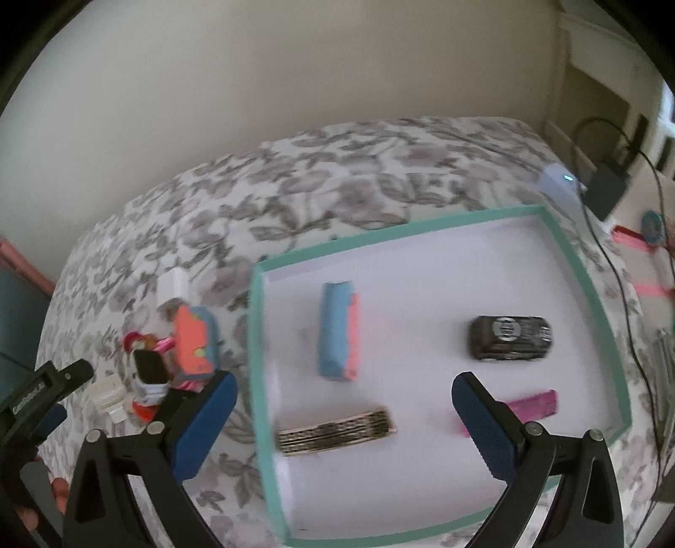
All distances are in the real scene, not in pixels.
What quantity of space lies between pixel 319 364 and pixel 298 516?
0.127 meters

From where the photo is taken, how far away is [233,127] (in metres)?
0.384

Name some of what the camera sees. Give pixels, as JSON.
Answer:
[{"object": "teal-rimmed white tray", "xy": [591, 295]}]

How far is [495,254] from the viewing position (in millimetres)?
208

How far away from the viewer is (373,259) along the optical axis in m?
0.227

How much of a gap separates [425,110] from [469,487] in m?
0.535

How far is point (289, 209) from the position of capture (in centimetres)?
27.6

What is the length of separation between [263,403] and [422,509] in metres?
0.141

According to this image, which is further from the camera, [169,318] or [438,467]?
[169,318]

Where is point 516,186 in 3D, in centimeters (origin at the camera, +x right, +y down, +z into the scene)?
(21.1, -13.4, 24.2)

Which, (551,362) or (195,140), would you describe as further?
(195,140)

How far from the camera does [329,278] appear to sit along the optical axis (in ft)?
0.749

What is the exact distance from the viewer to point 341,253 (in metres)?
0.223

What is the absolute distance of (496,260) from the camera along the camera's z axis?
0.673 ft

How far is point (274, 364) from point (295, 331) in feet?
0.107

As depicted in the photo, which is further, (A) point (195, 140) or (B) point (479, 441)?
(A) point (195, 140)

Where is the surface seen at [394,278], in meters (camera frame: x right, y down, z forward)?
(0.044, -0.016, 0.216)

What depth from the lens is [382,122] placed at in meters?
0.345
